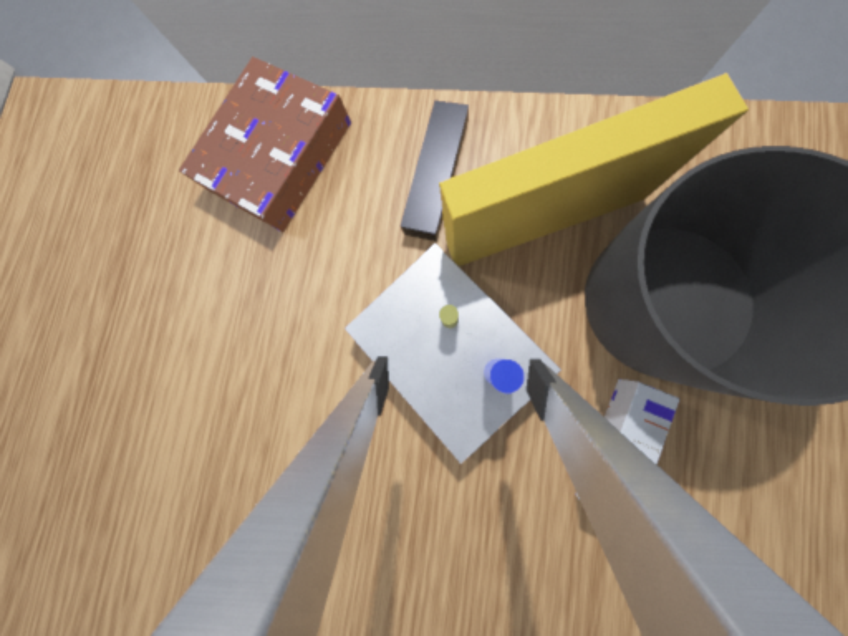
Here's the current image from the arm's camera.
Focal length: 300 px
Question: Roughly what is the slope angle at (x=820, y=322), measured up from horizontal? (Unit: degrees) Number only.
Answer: 86

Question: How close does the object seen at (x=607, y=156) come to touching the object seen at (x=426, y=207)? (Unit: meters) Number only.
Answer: 0.009

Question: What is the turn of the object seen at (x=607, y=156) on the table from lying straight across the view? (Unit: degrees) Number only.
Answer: 18

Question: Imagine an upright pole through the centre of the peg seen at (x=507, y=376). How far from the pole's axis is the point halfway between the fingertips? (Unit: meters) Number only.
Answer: 0.031

